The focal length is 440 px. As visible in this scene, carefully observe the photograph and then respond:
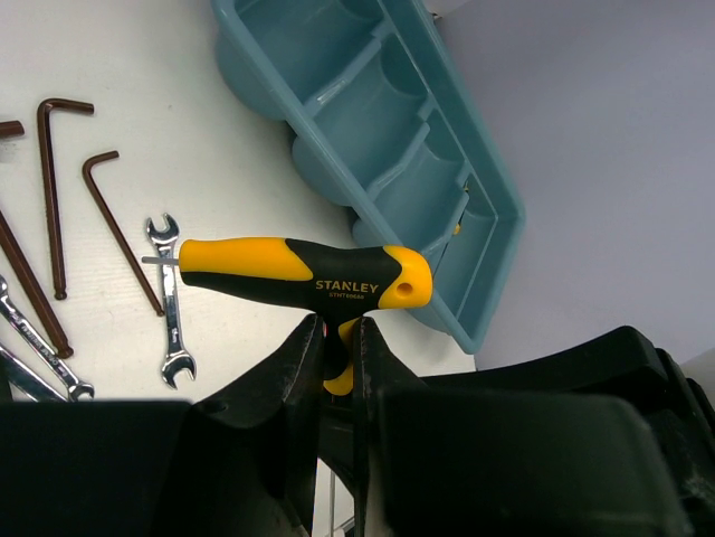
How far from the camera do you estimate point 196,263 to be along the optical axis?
12.9cm

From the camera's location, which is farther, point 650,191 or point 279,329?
point 650,191

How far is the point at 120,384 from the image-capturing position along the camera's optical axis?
0.361m

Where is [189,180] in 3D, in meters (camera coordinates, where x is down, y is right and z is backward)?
(-0.091, -0.157, -0.416)

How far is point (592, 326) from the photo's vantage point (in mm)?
677

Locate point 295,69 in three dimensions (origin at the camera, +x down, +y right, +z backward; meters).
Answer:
(-0.233, -0.066, -0.493)

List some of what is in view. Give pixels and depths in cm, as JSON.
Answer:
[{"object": "tray", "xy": [492, 196], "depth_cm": 71.3}, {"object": "T-handle", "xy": [302, 272], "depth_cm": 12.5}, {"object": "table", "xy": [246, 168], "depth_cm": 46.1}]

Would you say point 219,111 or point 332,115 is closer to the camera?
point 219,111

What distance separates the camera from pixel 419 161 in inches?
26.01

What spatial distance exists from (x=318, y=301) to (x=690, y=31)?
0.688 m

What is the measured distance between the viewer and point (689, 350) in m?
0.595

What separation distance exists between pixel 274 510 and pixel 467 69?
828mm

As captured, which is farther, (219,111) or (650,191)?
(650,191)

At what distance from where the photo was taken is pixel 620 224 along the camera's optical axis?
63.3cm

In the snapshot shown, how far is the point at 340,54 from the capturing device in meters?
0.535

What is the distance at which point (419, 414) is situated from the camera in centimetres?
3.3

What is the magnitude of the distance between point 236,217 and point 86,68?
17.6 cm

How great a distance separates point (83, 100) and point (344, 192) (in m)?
0.239
